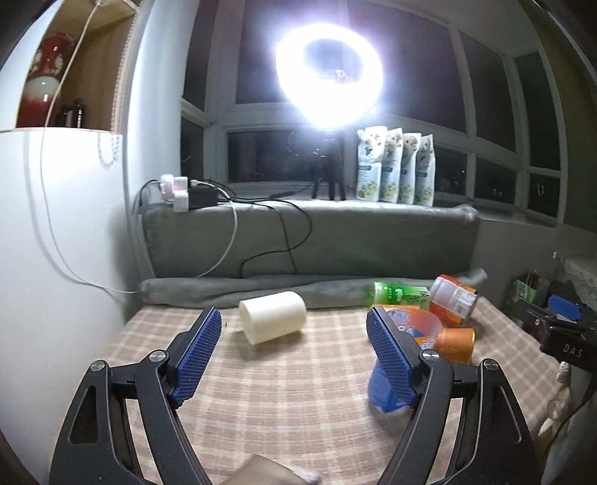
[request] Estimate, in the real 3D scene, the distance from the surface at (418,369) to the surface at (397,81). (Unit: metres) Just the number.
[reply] 1.535
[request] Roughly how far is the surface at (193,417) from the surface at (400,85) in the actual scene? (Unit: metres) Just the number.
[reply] 1.639
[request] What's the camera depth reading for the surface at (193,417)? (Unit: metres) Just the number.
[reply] 0.206
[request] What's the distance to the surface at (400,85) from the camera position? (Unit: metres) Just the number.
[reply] 1.029
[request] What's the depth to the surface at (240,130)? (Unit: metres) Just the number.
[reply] 1.109
